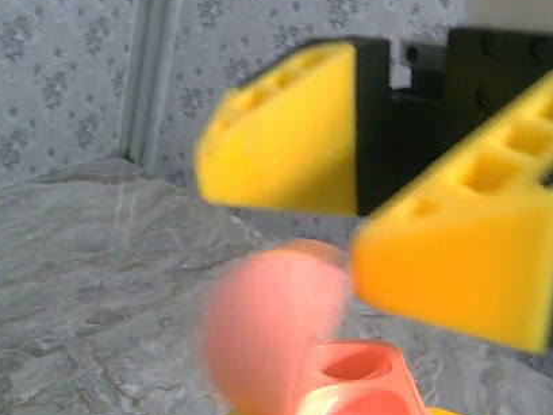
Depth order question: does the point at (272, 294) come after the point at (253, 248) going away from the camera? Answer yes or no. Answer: no
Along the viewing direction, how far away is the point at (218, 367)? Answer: about 6.7 cm
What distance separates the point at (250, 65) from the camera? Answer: about 72.4 cm
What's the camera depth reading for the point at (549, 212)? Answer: about 8.4 cm
